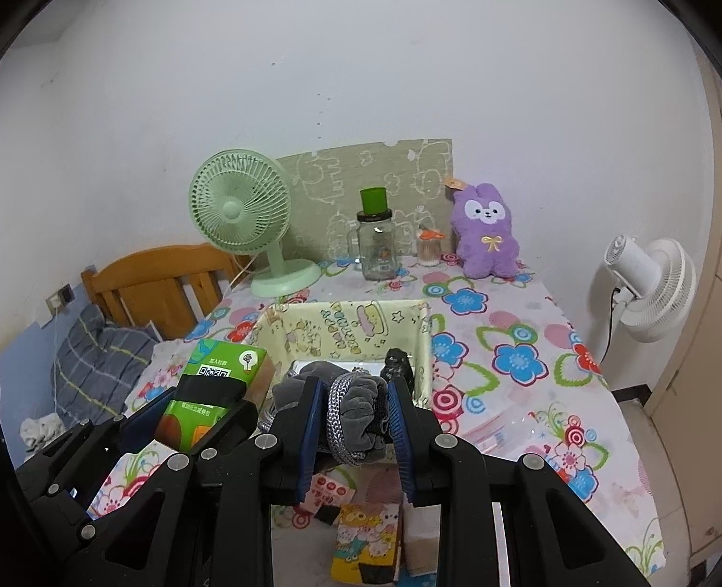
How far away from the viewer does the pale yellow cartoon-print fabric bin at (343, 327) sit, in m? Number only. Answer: 0.35
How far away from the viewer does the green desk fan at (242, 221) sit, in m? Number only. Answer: 0.49
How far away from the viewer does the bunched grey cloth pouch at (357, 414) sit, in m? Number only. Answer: 0.11
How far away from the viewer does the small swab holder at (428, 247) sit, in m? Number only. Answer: 0.61
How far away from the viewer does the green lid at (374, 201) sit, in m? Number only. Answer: 0.54
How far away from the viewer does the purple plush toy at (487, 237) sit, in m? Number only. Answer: 0.54
